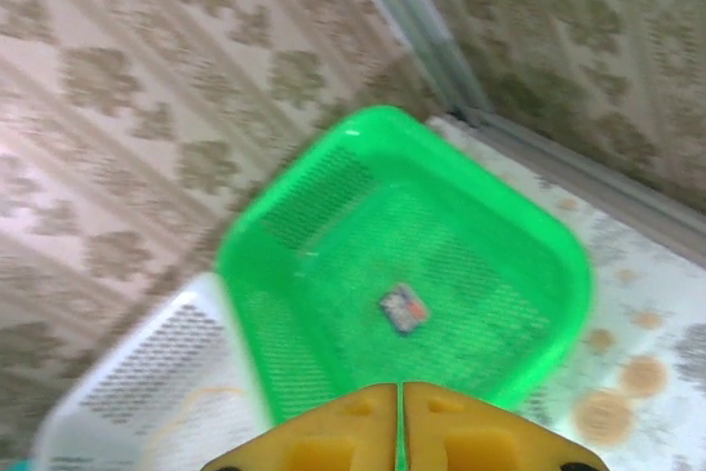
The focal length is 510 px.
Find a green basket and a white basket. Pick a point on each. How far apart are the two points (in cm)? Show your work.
Green basket: at (382, 210), depth ≈ 59.5 cm
White basket: at (173, 398), depth ≈ 58.0 cm
Offset across the image ≈ 32.5 cm
Depth offset = 59.5 - 58.0 = 1.5 cm
Straight-line distance = √(offset across the image² + depth offset²) = √(32.5² + 1.5²) = 32.5 cm
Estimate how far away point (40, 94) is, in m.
0.457
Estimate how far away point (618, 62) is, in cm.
37.2
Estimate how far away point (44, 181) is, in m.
0.491
